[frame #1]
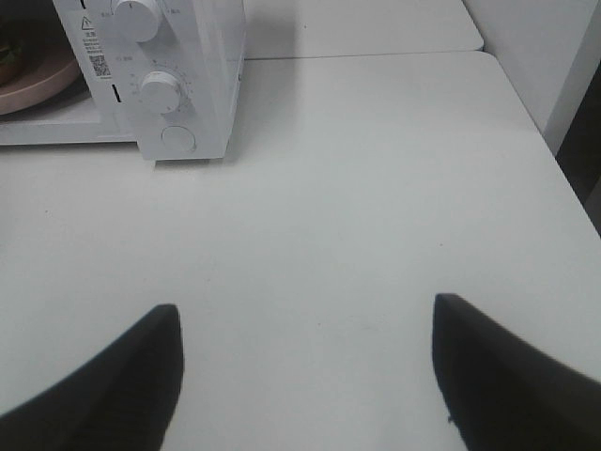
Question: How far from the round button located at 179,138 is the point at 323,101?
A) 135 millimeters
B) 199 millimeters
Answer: B

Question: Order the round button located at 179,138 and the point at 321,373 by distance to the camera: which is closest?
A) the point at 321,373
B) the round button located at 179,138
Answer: A

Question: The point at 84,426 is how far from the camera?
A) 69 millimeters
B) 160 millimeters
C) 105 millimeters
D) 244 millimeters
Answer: A

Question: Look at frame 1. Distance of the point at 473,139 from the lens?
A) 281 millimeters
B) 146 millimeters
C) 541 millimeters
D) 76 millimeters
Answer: C

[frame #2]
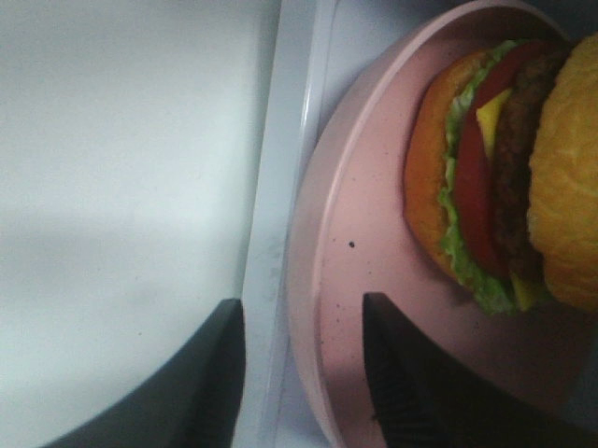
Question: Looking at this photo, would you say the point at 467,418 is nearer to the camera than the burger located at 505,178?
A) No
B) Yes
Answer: B

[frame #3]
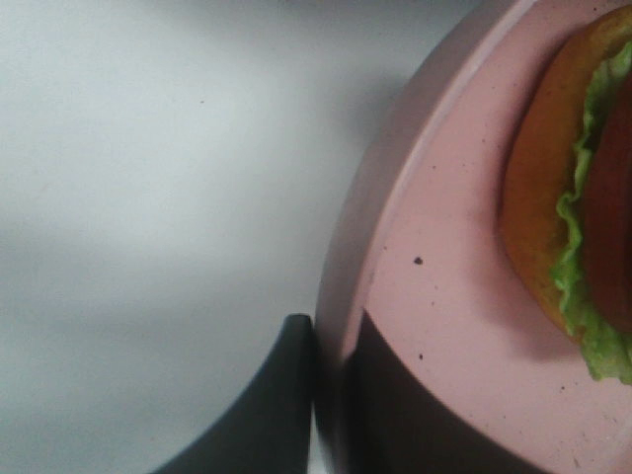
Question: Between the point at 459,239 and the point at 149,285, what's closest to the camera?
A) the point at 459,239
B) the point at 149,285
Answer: A

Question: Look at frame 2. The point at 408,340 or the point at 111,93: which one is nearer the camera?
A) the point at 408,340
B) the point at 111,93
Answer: A

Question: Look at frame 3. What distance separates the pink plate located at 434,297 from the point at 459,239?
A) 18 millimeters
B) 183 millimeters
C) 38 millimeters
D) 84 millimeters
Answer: A

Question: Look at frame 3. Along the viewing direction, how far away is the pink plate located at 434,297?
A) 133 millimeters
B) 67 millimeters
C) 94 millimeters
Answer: A

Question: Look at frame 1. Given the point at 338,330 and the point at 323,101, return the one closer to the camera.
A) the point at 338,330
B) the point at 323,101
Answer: A

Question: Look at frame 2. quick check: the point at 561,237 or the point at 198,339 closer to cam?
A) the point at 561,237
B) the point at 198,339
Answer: B

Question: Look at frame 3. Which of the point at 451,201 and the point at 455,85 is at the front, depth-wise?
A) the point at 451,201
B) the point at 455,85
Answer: B

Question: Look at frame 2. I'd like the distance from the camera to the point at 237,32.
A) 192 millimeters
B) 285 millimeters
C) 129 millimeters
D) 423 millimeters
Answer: A

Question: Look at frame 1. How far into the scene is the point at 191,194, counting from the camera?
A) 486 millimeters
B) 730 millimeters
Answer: A

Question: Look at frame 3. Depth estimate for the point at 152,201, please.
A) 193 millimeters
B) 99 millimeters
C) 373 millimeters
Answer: A

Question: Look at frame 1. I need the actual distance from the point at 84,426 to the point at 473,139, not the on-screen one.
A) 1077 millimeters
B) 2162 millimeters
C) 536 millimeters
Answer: C

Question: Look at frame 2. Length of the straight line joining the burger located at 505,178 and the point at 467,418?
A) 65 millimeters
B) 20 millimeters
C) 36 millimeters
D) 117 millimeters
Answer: D

